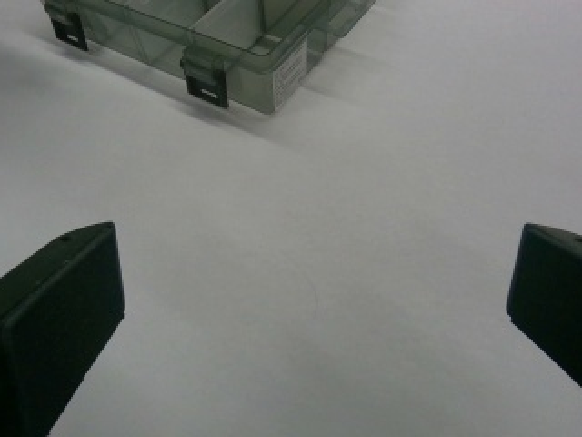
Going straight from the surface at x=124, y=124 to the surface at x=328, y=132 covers 4.7 inches.
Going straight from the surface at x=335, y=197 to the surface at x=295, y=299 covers 2.2 inches.
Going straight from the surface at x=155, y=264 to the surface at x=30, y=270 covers 4.8 inches.
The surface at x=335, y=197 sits 7.9 inches from the camera.
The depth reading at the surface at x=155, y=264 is 7.3 inches.
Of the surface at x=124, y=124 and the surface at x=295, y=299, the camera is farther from the surface at x=124, y=124.
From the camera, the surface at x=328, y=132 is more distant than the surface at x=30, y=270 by 6.1 inches.
